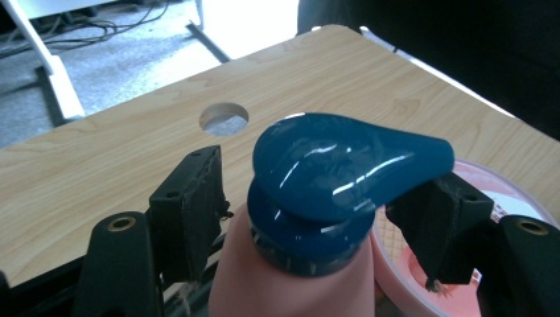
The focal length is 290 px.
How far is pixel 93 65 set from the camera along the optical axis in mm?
1346

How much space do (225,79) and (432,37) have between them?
105.5cm

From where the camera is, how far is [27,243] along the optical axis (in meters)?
0.203

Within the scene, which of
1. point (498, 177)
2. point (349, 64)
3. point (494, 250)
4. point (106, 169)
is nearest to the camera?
point (494, 250)

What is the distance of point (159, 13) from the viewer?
5.571 feet

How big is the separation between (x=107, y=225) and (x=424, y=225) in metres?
0.085

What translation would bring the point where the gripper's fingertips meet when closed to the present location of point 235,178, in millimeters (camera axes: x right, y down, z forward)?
(-47, 10, 131)

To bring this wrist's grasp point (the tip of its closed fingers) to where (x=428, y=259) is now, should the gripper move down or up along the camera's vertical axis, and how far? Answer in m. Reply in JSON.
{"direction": "down", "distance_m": 0.022}

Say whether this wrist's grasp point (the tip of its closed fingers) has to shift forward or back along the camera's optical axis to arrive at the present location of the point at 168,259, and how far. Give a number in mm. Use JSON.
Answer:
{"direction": "back", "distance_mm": 40}

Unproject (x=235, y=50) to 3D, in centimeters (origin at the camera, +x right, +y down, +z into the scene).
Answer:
(-22.5, -54.7, 145.2)

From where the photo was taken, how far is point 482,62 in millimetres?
983

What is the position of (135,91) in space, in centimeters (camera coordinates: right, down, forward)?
(-62.6, -28.9, 123.3)

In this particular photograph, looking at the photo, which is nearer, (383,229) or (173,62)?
(383,229)

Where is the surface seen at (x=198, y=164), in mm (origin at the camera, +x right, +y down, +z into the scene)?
(-25, 2, 88)

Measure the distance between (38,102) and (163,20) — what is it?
31.72 inches

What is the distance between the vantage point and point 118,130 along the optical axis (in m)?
0.276

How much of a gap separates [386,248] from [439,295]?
27mm

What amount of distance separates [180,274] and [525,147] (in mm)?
341

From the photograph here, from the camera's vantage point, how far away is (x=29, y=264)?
19.4 cm

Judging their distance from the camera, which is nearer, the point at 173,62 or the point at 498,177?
the point at 498,177

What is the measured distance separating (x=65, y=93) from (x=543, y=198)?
1.478 metres

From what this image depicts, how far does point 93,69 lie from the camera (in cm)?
132.6

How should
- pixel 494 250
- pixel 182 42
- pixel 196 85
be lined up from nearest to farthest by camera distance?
pixel 494 250, pixel 196 85, pixel 182 42

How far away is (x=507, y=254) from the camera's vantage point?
0.061 meters

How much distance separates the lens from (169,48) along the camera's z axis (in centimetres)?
146.6

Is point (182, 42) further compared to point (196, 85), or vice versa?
point (182, 42)

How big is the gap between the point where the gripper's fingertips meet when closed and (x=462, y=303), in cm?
8.7
